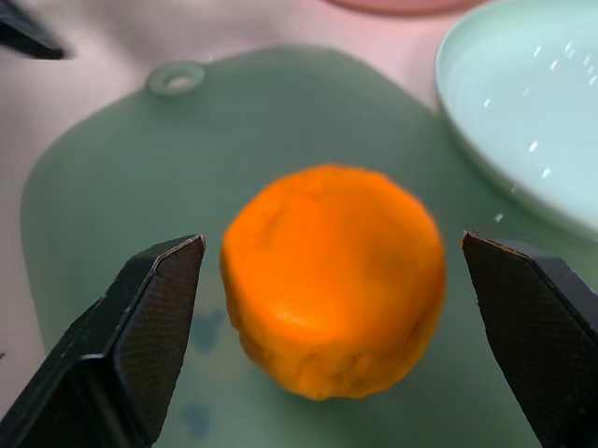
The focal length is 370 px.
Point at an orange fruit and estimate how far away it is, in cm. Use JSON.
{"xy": [334, 277], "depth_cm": 8.1}
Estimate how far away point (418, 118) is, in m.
0.187
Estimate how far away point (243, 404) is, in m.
0.092
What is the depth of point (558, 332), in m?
0.064
